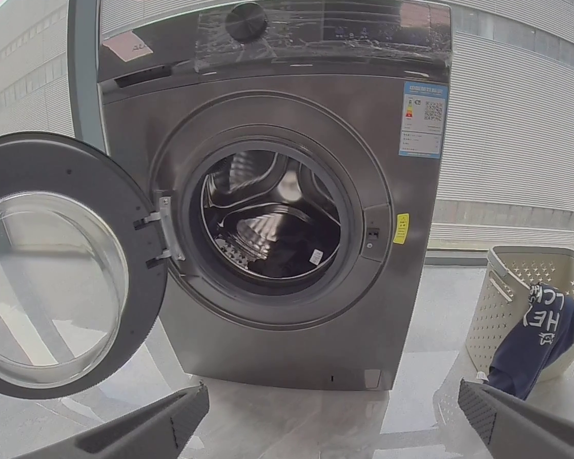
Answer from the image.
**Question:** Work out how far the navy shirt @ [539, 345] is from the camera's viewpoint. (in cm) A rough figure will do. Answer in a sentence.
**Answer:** In camera coordinates, the navy shirt @ [539, 345] has a depth of 37 cm.

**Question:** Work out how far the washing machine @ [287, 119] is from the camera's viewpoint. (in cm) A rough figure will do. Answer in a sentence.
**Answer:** In camera coordinates, the washing machine @ [287, 119] has a depth of 40 cm.

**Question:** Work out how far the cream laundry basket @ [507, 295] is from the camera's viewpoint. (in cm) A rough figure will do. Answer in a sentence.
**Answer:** In camera coordinates, the cream laundry basket @ [507, 295] has a depth of 49 cm.

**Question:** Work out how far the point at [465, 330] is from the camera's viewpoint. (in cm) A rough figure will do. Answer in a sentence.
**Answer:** In camera coordinates, the point at [465, 330] has a depth of 77 cm.

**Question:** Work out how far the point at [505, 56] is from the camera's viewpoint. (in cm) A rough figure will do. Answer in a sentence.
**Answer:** In camera coordinates, the point at [505, 56] has a depth of 85 cm.

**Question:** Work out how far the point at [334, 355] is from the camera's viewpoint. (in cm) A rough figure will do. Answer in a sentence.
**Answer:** In camera coordinates, the point at [334, 355] has a depth of 57 cm.

